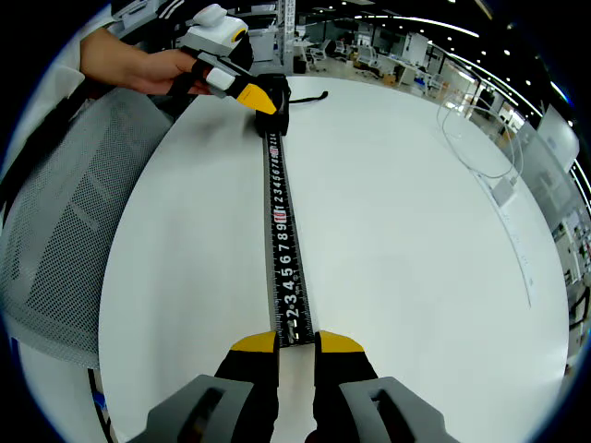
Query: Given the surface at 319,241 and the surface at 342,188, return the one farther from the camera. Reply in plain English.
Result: Farther: the surface at 342,188
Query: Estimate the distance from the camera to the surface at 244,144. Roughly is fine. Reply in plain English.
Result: That's 24 centimeters.
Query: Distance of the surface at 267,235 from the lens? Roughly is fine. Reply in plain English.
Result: Roughly 16 centimeters from the viewpoint.
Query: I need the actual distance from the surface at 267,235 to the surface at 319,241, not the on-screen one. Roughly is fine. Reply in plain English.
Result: Close to 5 centimeters.
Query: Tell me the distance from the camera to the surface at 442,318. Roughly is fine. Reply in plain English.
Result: Depth: 13 centimeters.
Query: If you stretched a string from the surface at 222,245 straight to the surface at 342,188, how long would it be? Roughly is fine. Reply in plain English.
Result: approx 13 centimeters
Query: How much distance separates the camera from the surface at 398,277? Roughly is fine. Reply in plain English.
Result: Looks like 15 centimeters.
